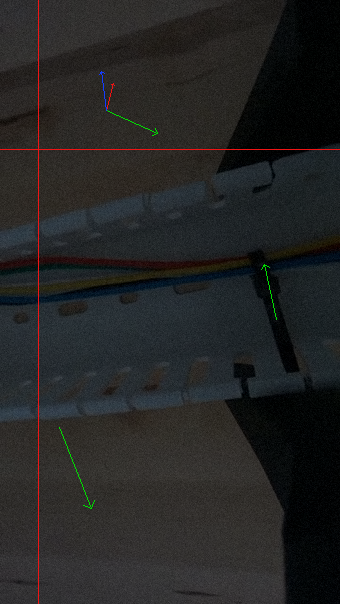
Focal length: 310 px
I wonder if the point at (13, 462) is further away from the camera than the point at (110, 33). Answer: Yes.
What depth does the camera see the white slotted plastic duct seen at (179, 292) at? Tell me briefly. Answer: Maybe 117 mm.
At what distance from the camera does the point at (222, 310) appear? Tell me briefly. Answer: Approximately 114 mm.
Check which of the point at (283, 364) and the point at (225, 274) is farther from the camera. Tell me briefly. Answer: The point at (225, 274) is more distant.
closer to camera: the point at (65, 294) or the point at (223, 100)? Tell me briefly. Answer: The point at (223, 100), by the look of it.
